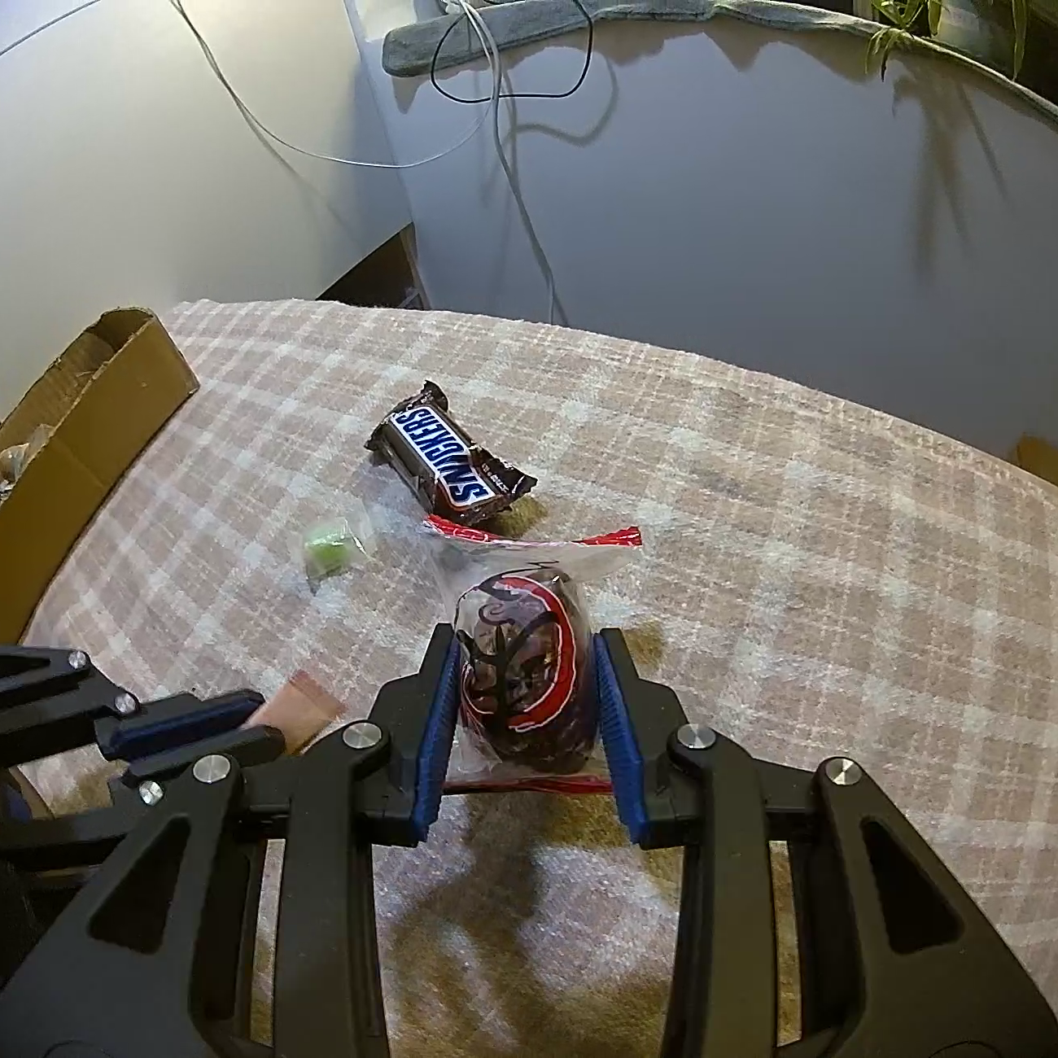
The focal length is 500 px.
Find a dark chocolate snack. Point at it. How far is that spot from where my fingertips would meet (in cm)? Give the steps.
Where the fingertips would meet: at (525, 653), depth ≈ 12.9 cm
Dark chocolate snack: at (523, 652), depth ≈ 9.3 cm
Ahead = object depth - fingertip depth = 9.3 - 12.9 = -3.6 cm
Right of the fingertips ≈ -0.1 cm
Down from the fingertips ≈ -1.0 cm
Straight-line distance = √(ahead² + right² + down²) = √((-3.6)² + (-0.1)² + (-1.0)²) = 3.7 cm
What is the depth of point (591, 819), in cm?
12.1
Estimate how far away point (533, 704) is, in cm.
9.1
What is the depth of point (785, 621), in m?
0.142
